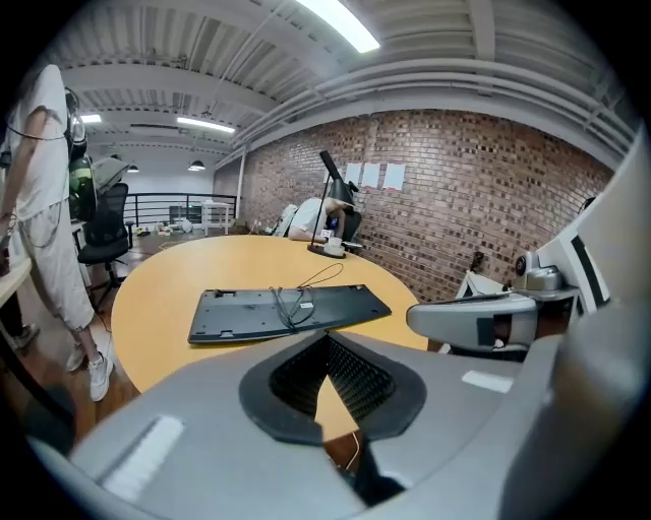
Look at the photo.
the depth at the point at 395,190?
A) 2 feet
B) 1 foot
C) 3 feet
D) 5 feet
Answer: D
please estimate depth for the point at 437,169
A) 8 feet
B) 4 feet
Answer: B
Depth reading at the point at 314,191?
A) 6 feet
B) 8 feet
Answer: B
Tell me which of the point at 330,138 and the point at 249,233 sits nearer to the lens.
A) the point at 330,138
B) the point at 249,233
Answer: A
distance the point at 420,243 and the point at 437,169
A) 7 feet
B) 4 feet
C) 10 feet
D) 3 feet
Answer: D
The point at 356,171 closer than the point at 420,243?
A) No
B) Yes
Answer: A
